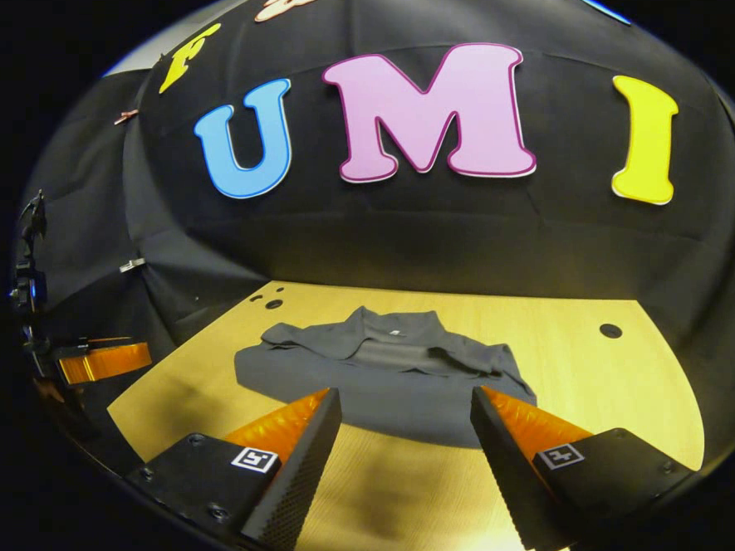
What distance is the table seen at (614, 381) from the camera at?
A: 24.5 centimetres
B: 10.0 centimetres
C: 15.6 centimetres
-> A
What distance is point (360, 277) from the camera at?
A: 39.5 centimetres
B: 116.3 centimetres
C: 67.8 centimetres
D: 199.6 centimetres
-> C
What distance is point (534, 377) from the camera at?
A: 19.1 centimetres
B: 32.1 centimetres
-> B
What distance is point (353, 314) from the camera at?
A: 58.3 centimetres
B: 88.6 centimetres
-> A
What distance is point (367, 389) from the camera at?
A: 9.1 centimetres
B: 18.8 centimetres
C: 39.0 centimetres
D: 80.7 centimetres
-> C
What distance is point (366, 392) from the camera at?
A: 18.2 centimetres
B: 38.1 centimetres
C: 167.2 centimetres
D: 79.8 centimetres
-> B
